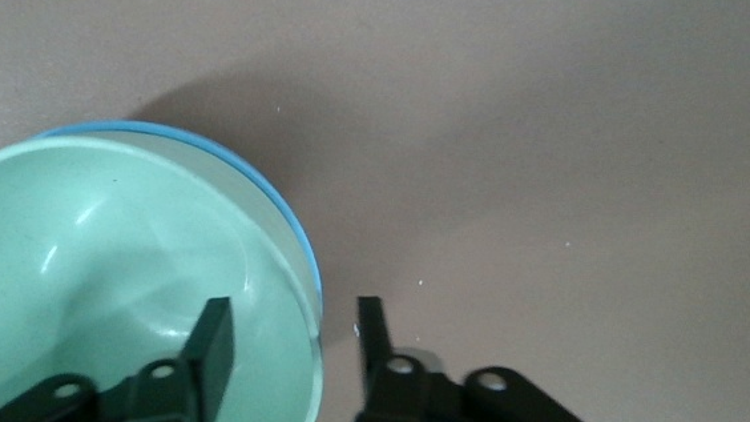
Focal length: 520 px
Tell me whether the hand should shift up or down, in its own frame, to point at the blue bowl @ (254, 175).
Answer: up
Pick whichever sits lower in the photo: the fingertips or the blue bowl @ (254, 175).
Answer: the fingertips
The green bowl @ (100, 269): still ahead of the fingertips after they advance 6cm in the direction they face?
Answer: no
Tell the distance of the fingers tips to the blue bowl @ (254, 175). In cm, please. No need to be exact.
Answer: 5
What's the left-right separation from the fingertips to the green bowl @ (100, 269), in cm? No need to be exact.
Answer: 8 to the left
